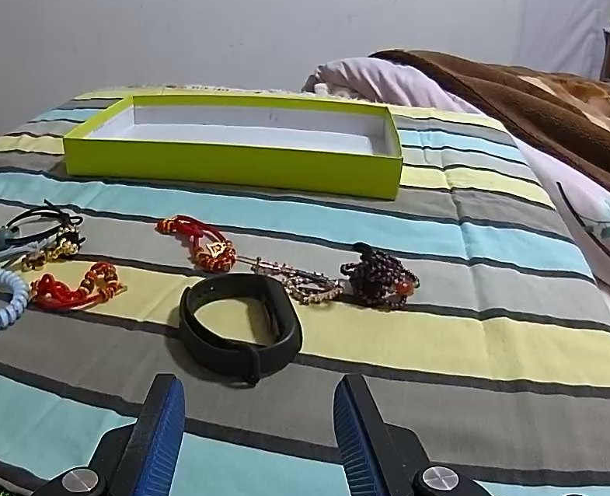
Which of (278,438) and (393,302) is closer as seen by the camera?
(278,438)

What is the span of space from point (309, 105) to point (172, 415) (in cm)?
42.3

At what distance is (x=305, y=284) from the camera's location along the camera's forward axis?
26.7cm

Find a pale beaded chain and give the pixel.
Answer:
[298, 280]

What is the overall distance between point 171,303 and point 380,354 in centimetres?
11.1

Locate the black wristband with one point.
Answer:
(240, 326)

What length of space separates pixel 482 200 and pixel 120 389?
0.300 m

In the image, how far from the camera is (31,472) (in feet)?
0.477

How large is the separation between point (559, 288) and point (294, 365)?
0.182 m

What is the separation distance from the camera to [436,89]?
73.2 cm

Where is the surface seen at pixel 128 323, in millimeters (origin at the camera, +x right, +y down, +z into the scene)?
(-88, 38, 227)

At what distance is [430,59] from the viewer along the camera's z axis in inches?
33.05

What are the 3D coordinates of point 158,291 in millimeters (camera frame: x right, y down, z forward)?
(-80, 24, 252)

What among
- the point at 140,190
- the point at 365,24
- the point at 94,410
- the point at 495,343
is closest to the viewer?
the point at 94,410

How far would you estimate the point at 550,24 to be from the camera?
1.800 m

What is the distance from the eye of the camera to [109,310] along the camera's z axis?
23.5cm

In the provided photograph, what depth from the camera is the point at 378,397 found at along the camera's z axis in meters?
0.200

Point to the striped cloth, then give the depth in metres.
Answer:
(454, 338), 0.235 metres

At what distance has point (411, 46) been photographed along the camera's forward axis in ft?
5.349

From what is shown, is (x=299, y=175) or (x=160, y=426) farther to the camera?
(x=299, y=175)
